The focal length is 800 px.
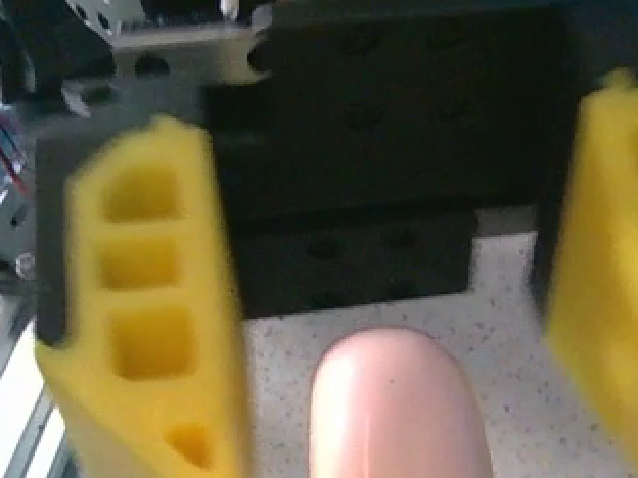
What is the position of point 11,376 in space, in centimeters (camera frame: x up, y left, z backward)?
(-6.5, 14.3, -38.7)

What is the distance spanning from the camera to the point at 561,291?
0.461 ft

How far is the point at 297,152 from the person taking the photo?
0.498ft

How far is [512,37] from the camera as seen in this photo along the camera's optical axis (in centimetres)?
14.6

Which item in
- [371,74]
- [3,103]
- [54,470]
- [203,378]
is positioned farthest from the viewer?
[3,103]

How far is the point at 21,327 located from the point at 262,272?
0.282 meters

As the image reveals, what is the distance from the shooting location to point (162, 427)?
103mm

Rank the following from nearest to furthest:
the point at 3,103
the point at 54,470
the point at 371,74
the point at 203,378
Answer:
the point at 203,378 < the point at 371,74 < the point at 54,470 < the point at 3,103

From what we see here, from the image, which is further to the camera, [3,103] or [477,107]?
[3,103]

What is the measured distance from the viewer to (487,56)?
0.147 m

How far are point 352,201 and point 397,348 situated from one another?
0.241 ft

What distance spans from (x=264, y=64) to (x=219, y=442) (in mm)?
69

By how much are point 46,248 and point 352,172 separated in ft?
0.202

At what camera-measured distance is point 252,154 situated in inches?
5.92

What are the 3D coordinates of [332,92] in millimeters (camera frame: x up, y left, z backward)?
(26, -3, -147)

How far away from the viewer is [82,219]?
11.7 cm

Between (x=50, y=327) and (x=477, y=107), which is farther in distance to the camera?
(x=477, y=107)

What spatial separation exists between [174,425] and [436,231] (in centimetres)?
7.9

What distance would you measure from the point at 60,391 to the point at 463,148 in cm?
8.7

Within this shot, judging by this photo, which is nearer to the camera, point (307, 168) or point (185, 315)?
point (185, 315)

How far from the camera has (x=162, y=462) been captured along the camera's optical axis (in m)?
0.101

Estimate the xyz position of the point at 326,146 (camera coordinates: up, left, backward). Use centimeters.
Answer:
(1.7, -0.2, -15.2)

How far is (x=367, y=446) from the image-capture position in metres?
0.083
